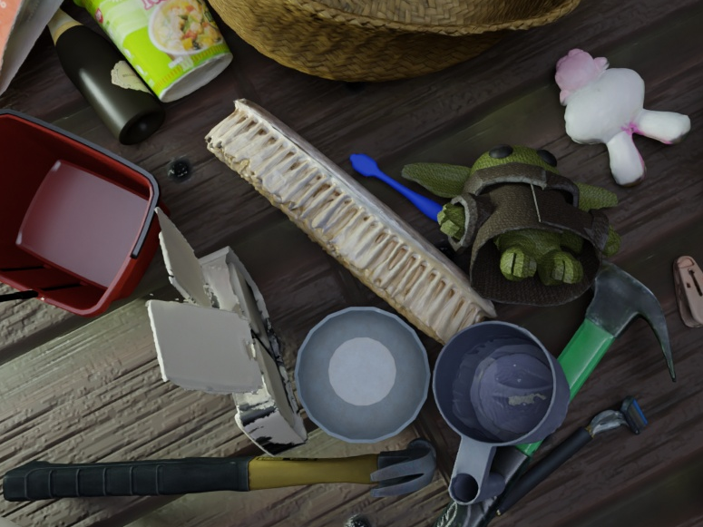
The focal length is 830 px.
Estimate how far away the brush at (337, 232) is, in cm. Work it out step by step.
Opposite edges: (224, 118), (473, 324)
Actual span parallel to the image plane ≈ 25.7 cm
Apparent span = √((473 - 224)² + (324 - 118)²) = 323 px
Depth = focal length × actual span / apparent span = 830 × 25.7 / 323 = 66.0 cm
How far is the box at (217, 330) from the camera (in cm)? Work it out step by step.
Opposite edges: (158, 208), (303, 444)
Actual span parallel to the image plane ≈ 19.6 cm
Apparent span = √((303 - 158)² + (444 - 208)²) = 277 px
Depth = focal length × actual span / apparent span = 830 × 19.6 / 277 = 58.7 cm
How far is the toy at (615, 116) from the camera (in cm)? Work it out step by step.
Opposite edges: (571, 49), (671, 144)
Actual span parallel to the image plane ≈ 11.4 cm
Apparent span = √((671 - 571)² + (144 - 49)²) = 138 px
Depth = focal length × actual span / apparent span = 830 × 11.4 / 138 = 68.6 cm
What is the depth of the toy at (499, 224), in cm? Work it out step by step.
Opposite edges: (402, 170), (617, 251)
Actual span parallel to the image plane ≈ 17.5 cm
Apparent span = √((617 - 402)² + (251 - 170)²) = 230 px
Depth = focal length × actual span / apparent span = 830 × 17.5 / 230 = 63.2 cm
